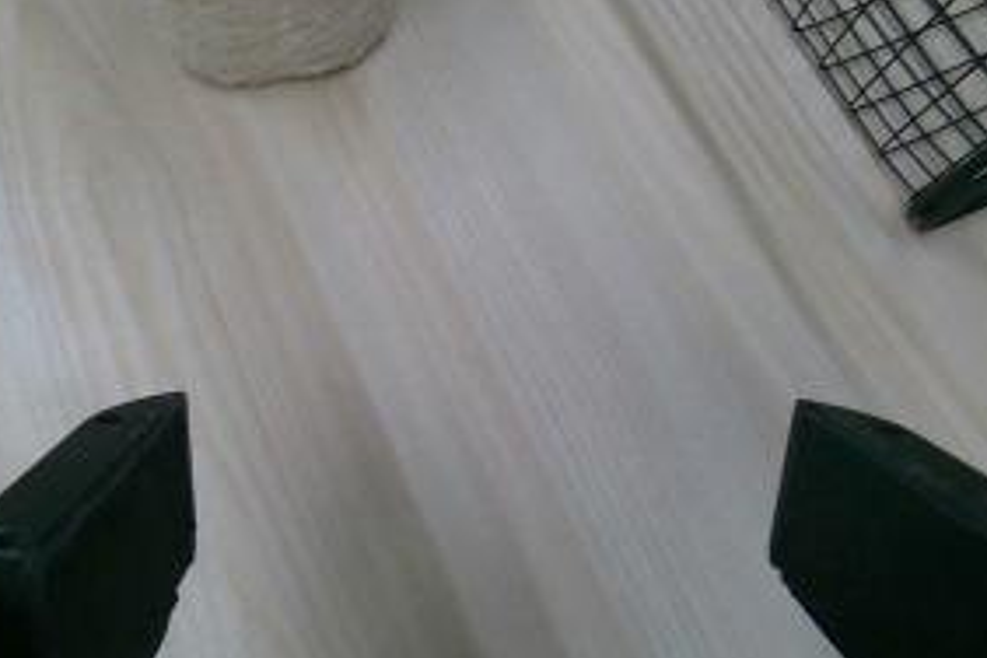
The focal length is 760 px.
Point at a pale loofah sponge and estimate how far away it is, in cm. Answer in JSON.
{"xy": [271, 19], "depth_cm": 16.6}
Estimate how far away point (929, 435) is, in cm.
16.6
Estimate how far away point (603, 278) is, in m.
0.174
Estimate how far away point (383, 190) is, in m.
0.178
